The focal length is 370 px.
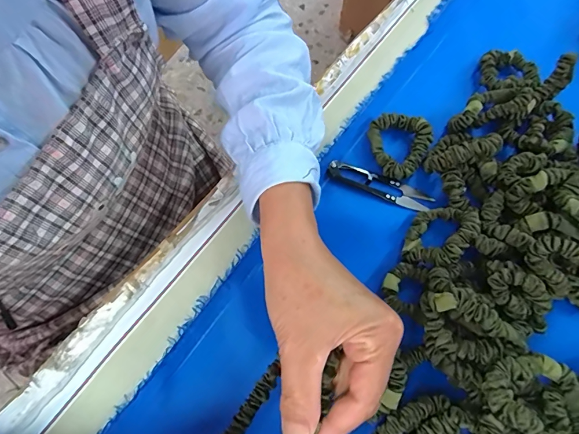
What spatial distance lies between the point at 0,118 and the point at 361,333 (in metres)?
0.235

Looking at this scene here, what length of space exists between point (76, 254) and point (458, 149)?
1.197 feet

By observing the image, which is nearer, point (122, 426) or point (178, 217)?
point (122, 426)

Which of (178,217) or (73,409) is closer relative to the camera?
(73,409)

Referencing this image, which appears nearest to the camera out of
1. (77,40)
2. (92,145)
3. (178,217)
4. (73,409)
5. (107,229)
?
(77,40)

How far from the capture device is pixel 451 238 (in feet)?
0.978

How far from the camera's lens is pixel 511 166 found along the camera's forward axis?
1.053ft

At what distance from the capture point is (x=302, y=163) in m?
0.263

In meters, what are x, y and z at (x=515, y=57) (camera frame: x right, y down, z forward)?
(0.234, -0.165, 0.384)

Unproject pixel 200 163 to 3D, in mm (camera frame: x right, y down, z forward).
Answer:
(-108, -65, 451)

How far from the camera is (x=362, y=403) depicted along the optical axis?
207 millimetres

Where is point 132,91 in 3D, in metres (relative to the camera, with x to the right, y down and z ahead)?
(-0.113, -0.090, 0.268)

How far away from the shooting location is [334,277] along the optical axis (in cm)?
22.4

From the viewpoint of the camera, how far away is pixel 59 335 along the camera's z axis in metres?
0.378

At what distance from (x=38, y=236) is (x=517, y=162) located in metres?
0.374

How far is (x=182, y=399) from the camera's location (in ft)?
0.956

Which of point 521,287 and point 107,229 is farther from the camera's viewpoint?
point 107,229

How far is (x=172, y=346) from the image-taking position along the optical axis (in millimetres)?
296

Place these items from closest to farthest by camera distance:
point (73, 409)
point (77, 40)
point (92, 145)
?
point (77, 40) < point (92, 145) < point (73, 409)

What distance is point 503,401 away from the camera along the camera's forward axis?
0.759 ft

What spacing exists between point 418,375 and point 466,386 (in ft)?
0.121

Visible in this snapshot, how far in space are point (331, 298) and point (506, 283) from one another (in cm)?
15.3

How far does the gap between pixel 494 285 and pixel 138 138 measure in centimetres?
30.1
